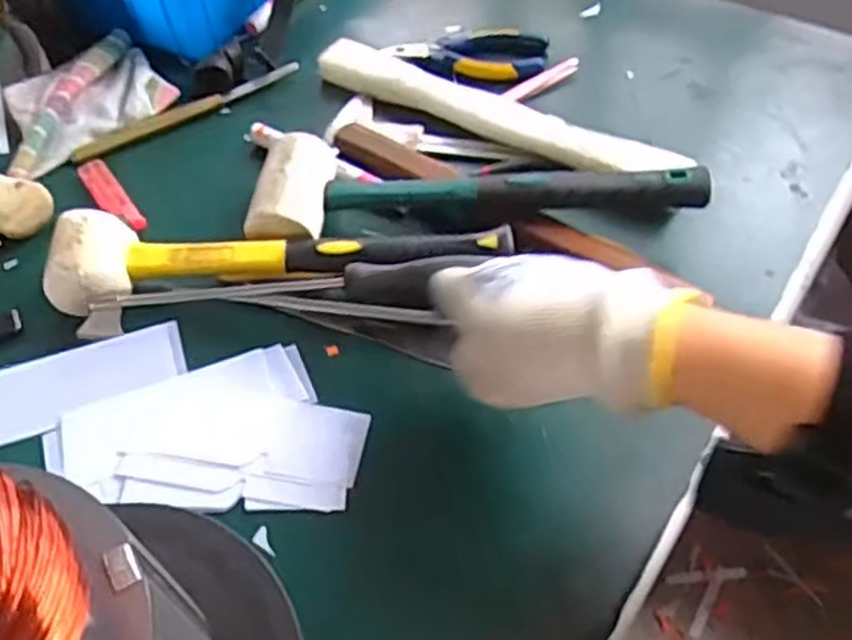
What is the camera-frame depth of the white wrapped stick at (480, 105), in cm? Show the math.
Edge pixels: (329, 44), (684, 168)
Real size across the line of sight ≈ 27.4 cm
Size in the image = √((684 − 329)² + (168 − 44)²) = 376 px
Focal length ≈ 790 px
Distance from the camera = focal length × real size ÷ size in the image = 790 × 27.4 ÷ 376 = 57.6 cm
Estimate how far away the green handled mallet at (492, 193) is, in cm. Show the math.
Edge pixels: (336, 176), (707, 205)
Real size across the line of sight ≈ 24.0 cm
Size in the image = √((707 − 336)² + (205 − 176)²) = 372 px
Distance from the camera = focal length × real size ÷ size in the image = 790 × 24.0 ÷ 372 = 51.0 cm
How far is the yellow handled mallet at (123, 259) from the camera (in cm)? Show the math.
Edge pixels: (47, 253), (507, 253)
Real size across the line of sight ≈ 27.7 cm
Size in the image = 507 − 47 = 460 px
Distance from the camera = focal length × real size ÷ size in the image = 790 × 27.7 ÷ 460 = 47.6 cm
